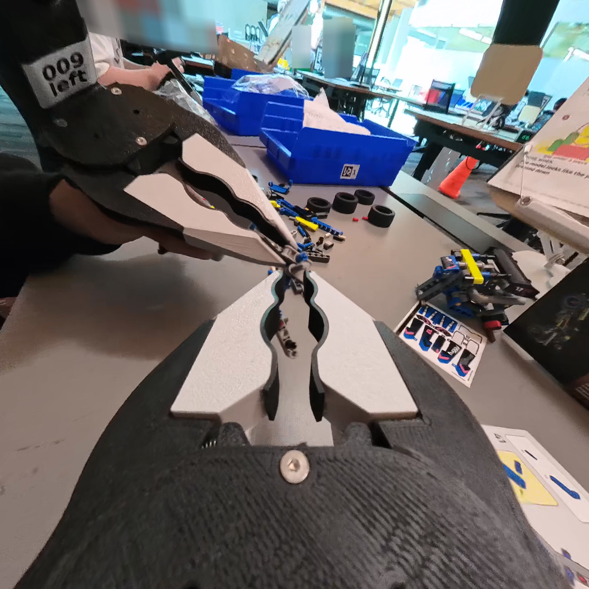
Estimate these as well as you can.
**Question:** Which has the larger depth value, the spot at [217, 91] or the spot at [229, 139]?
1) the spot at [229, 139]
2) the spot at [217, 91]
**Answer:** 2

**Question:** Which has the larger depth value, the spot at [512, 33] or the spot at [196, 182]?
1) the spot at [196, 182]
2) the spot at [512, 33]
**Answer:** 2

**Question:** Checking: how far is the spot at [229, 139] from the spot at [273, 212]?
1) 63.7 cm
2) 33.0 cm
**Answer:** 1

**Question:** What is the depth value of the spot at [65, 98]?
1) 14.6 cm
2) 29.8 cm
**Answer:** 1

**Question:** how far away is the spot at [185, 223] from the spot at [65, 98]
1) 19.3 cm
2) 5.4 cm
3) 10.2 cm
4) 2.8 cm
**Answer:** 3

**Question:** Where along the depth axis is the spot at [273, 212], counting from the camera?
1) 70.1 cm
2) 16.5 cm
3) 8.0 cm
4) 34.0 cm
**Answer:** 2

